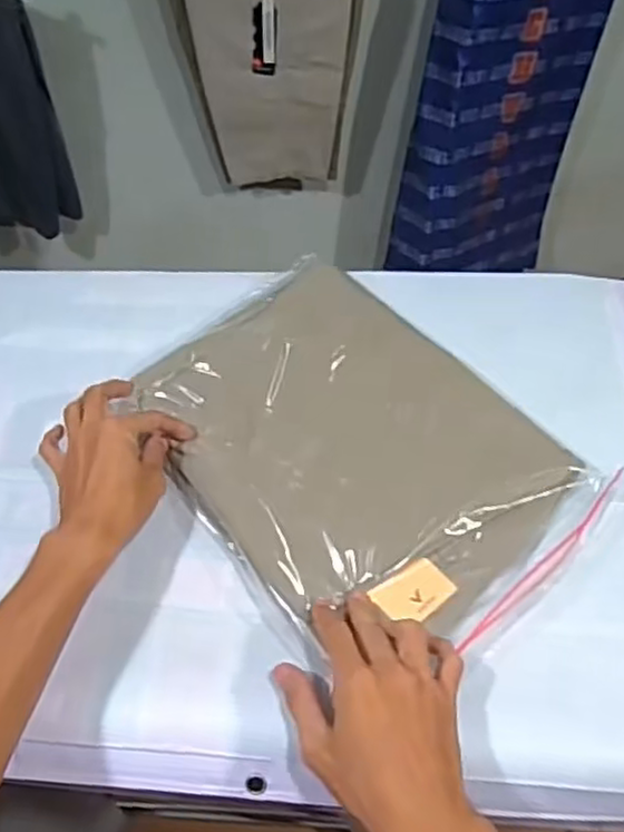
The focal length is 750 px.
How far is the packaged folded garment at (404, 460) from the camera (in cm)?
62.1
